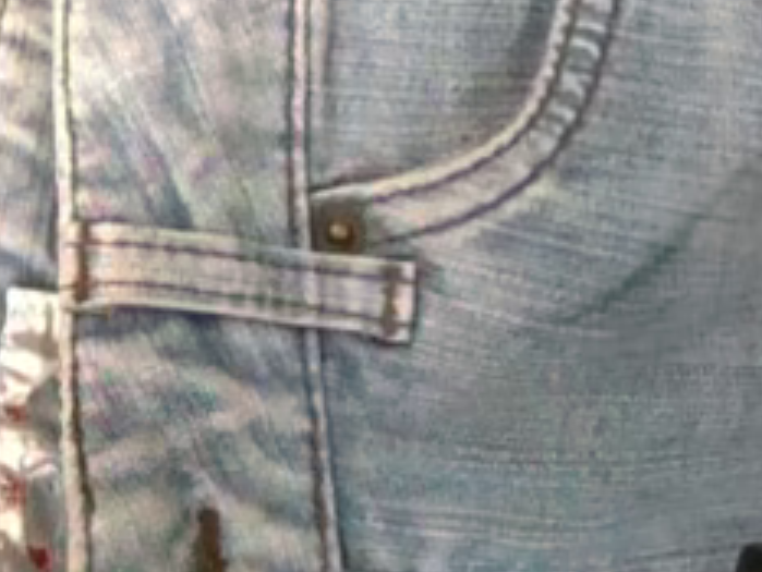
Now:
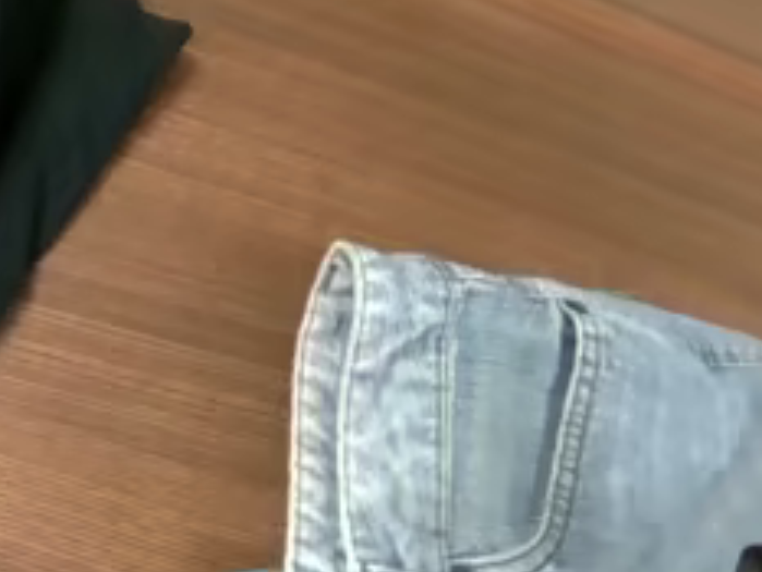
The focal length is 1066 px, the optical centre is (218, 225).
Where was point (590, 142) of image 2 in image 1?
out of view
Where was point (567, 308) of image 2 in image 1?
out of view
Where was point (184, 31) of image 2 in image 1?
out of view
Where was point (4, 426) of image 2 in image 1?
hidden
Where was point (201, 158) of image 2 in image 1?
out of view
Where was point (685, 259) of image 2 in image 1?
out of view
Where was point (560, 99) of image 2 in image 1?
out of view
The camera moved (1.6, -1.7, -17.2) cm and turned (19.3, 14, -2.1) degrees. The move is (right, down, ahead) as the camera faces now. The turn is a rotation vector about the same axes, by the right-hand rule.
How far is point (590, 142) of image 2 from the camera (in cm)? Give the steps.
Same point in image 1: out of view, so can't triangulate
Depth ≈ 46.8 cm
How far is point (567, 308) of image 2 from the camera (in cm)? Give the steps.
Same point in image 1: out of view, so can't triangulate
Depth ≈ 38.3 cm
